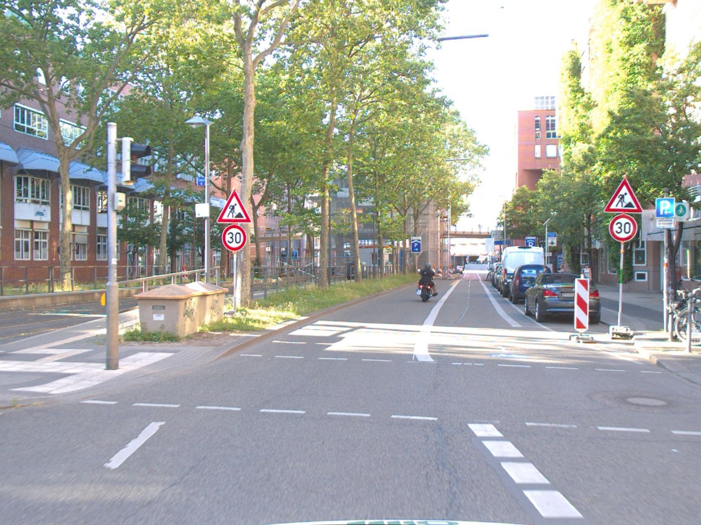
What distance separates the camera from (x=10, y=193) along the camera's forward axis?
163 feet

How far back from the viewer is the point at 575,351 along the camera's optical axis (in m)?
13.2

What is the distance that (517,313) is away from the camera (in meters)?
23.2

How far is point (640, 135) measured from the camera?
1056 inches

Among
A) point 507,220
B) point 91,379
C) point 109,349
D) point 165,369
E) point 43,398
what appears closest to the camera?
point 43,398

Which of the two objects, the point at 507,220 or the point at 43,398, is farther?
the point at 507,220

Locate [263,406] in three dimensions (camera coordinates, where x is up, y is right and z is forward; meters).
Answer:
(-1.49, -0.95, 7.68)

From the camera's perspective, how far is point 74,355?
11346 mm

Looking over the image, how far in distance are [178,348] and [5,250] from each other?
1680 inches

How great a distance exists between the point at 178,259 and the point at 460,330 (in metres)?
64.5

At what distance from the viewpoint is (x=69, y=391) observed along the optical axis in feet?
27.8

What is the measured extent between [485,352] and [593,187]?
19787 mm

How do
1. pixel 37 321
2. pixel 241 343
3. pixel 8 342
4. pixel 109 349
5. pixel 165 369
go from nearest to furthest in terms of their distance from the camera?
pixel 165 369
pixel 109 349
pixel 241 343
pixel 8 342
pixel 37 321

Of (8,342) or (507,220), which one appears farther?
(507,220)

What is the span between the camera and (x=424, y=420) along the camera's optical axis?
7045 mm

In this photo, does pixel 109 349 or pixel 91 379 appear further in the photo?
pixel 109 349

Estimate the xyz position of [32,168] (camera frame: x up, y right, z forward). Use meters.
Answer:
(6.29, -22.34, 50.16)

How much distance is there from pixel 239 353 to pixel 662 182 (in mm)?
19210

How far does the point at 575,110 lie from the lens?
59.7 m

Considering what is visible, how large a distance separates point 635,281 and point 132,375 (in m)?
36.6

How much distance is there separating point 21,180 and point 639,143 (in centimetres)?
4194

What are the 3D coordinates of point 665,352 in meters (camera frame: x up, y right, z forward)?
(-1.51, 5.49, 12.25)

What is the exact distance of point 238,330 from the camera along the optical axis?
48.5 feet
